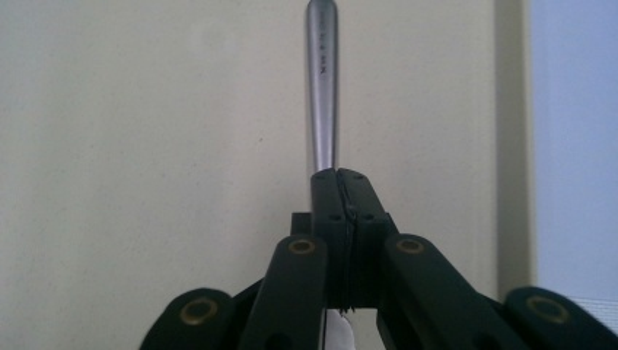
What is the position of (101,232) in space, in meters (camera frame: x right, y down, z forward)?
(-0.085, 0.024, 0.129)

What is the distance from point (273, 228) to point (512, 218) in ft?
0.321

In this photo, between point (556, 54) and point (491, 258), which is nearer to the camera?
point (491, 258)

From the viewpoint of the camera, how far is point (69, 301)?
12.5cm

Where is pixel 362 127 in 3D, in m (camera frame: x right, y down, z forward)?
(0.024, -0.021, 0.140)

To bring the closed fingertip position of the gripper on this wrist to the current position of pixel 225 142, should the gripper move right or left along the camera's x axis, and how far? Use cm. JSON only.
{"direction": "left", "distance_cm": 4.5}

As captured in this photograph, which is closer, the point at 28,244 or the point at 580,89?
the point at 28,244

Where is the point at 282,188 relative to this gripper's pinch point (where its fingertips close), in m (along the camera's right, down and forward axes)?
(-0.020, -0.001, 0.023)

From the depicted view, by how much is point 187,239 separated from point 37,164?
2.82 inches

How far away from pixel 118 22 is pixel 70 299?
0.395ft

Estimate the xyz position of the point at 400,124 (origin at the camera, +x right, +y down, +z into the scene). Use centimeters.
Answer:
(4.1, -2.2, 14.1)

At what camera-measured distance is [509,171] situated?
13.2 centimetres

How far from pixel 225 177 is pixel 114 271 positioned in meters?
0.058

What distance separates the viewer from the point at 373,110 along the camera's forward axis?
0.465ft

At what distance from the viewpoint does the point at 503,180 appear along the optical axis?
0.134 meters

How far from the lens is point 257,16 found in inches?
5.75

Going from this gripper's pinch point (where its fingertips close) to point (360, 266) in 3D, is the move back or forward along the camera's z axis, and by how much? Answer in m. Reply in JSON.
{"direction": "back", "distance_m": 0.039}

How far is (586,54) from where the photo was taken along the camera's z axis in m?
0.154

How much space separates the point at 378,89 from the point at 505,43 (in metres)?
0.061

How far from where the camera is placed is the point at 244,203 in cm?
13.4

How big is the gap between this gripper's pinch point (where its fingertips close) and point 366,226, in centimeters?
4.2

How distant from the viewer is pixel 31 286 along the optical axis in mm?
125

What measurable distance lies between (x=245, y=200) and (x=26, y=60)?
0.115 m

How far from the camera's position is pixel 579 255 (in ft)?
0.456
